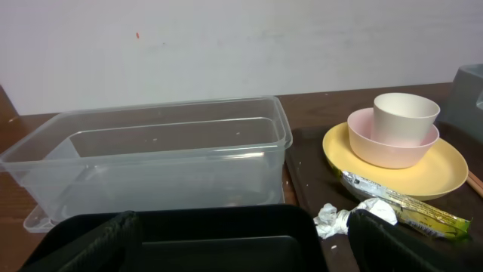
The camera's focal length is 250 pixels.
- how much left or right till im lined up with the chopstick near column 472, row 177
- My estimate is 12.0 inches to the right.
- Give the along-axis distance from the fingertip plane to the round yellow plate near column 426, row 180.
- Approximately 7.5 inches.
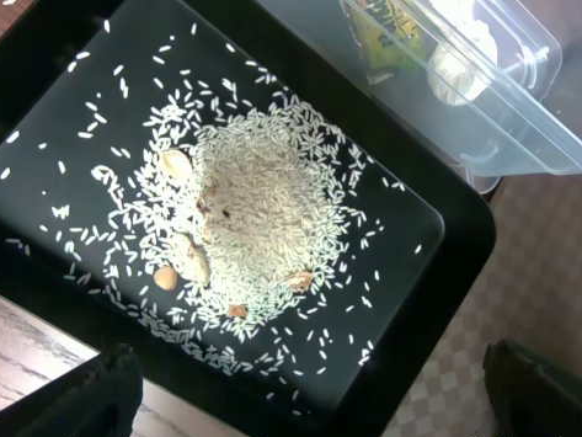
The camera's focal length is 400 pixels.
- how much left or right till im lined up with the black tray near column 352, row 400
- My estimate is 1.1 inches to the right.
- Give the along-axis distance from the fingertip plane to the black tray near column 352, row 400.
- Approximately 4.3 inches.
